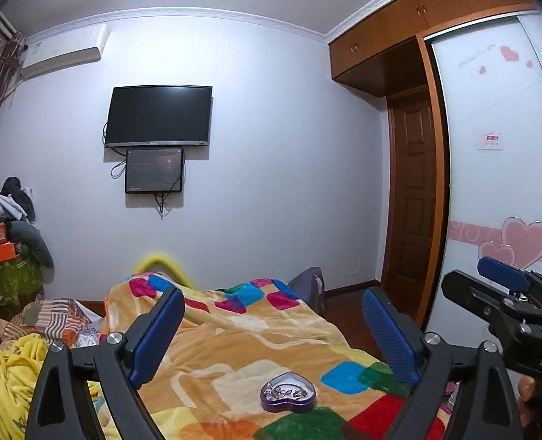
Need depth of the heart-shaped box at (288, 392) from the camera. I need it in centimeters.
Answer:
35 centimetres
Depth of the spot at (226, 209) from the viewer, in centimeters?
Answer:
163 centimetres
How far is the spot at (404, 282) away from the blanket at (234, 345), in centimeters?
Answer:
197 centimetres
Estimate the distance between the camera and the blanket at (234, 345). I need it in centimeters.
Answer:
50 centimetres
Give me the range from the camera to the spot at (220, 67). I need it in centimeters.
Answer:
148 centimetres
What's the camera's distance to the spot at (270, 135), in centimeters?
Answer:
169 centimetres
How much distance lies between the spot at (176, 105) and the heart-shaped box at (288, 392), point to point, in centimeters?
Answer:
162 centimetres
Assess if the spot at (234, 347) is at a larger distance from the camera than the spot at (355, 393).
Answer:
yes
